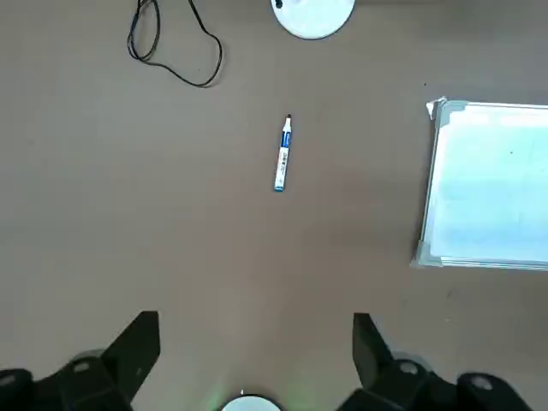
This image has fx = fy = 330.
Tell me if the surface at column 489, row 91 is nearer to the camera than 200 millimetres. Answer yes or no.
no
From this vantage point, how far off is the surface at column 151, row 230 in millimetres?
632 millimetres
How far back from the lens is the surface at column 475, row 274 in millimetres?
630 millimetres
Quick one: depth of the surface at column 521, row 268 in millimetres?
618 millimetres
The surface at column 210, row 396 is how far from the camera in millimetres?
702 millimetres
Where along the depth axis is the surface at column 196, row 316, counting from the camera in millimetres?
665 millimetres
